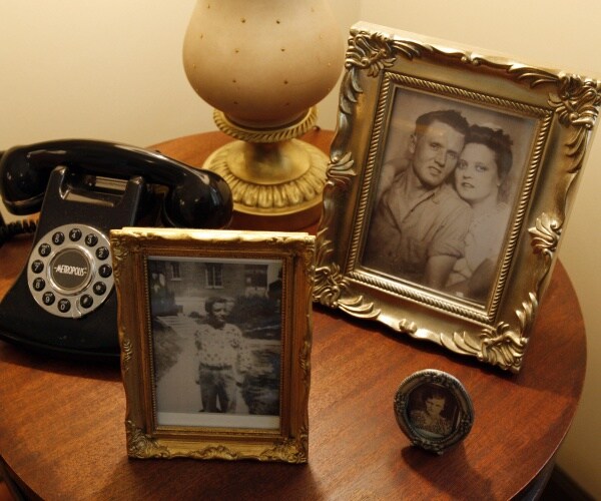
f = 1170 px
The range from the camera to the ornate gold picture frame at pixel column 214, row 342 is 1.025 meters.
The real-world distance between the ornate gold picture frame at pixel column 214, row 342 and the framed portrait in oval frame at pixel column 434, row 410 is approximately 0.204 meters.
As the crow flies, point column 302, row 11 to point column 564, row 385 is 0.451 meters.
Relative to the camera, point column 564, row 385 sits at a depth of 1.142 meters.
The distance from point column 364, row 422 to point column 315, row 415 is 0.046 meters.
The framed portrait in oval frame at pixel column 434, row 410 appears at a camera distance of 1.045 meters.
